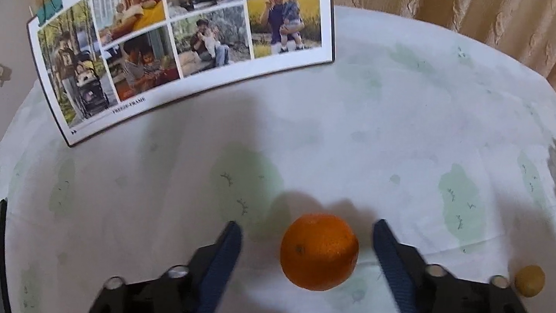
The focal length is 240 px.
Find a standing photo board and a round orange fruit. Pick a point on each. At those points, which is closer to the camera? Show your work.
Standing photo board: pixel (182, 31), depth ≈ 15.3 cm
Round orange fruit: pixel (319, 251), depth ≈ 9.8 cm
Depths: 9.8 < 15.3
Answer: round orange fruit
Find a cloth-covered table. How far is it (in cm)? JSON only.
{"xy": [387, 139], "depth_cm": 17.6}
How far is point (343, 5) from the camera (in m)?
0.465
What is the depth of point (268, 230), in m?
0.132
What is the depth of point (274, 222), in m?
0.135
